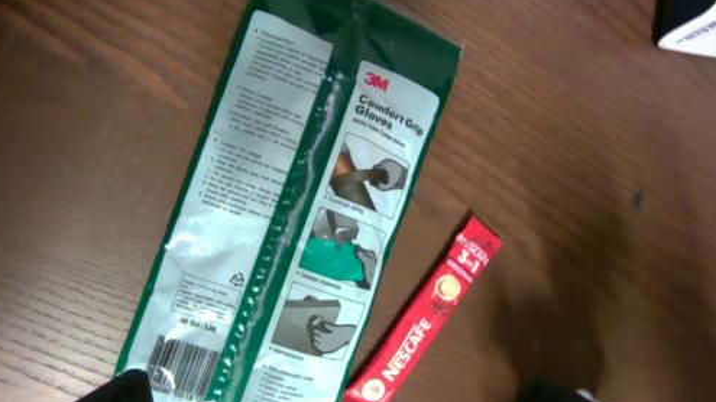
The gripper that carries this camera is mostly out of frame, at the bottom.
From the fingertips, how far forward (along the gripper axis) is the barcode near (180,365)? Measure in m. Approx. 0.136 metres.
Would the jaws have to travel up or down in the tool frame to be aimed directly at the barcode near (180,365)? It's down in the gripper's frame.
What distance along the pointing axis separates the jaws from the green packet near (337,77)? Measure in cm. The green packet near (337,77): 22.4 centimetres.
